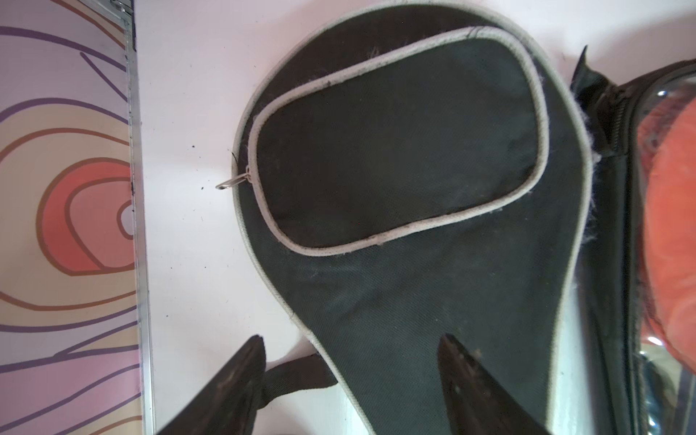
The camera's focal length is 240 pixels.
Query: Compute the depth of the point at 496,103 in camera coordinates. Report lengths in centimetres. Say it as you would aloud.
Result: eleven centimetres
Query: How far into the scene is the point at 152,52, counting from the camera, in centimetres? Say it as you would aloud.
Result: nineteen centimetres
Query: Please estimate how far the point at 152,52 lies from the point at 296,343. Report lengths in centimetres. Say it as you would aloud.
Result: twenty-three centimetres
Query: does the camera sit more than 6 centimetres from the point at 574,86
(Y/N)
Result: Y
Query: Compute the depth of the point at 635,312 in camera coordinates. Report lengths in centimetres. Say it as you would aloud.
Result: fourteen centimetres
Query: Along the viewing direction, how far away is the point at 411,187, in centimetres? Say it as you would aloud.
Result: twelve centimetres
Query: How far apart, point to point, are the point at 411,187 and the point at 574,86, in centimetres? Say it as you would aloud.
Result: twelve centimetres
